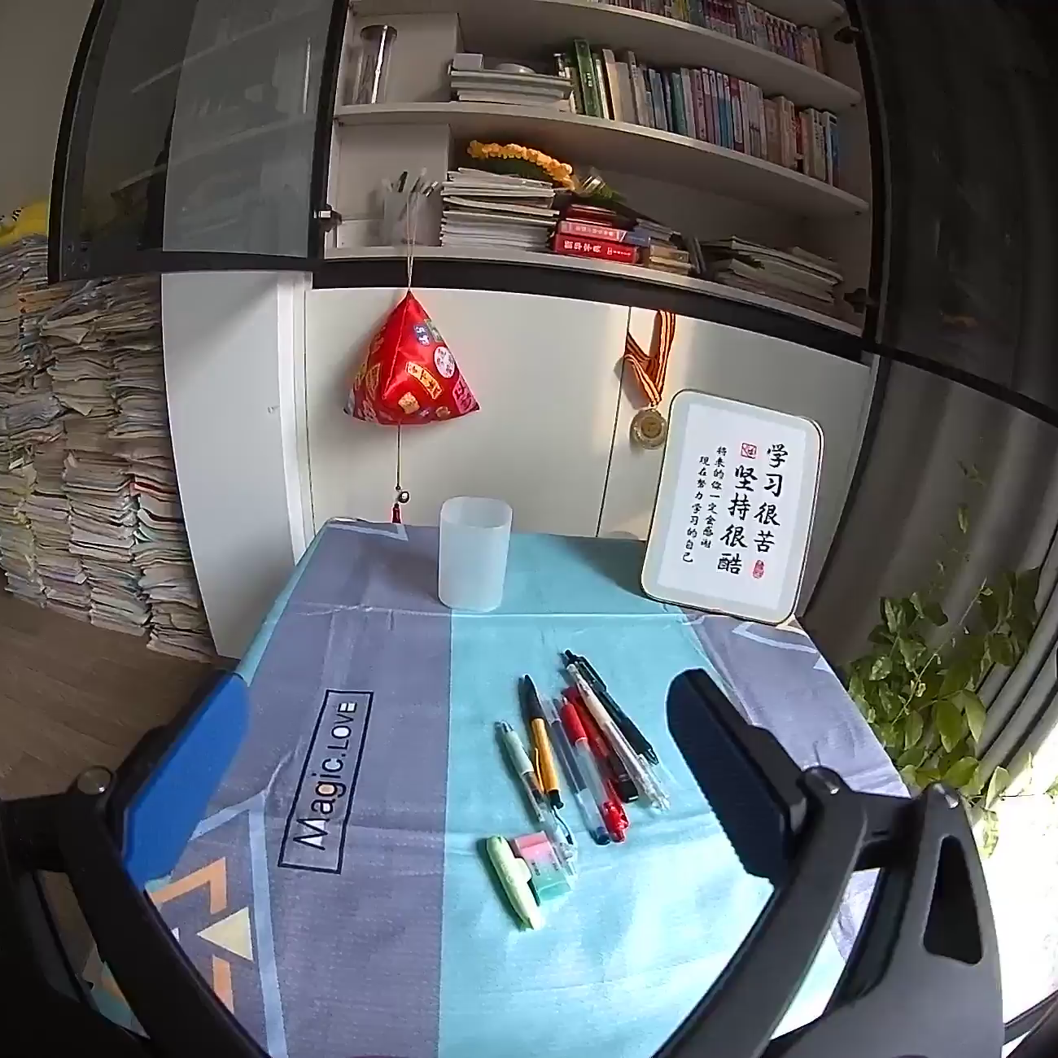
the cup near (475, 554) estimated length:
5 inches
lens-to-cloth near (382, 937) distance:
8 inches
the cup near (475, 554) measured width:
3 inches
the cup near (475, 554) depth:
18 inches
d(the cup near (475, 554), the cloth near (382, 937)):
13 inches
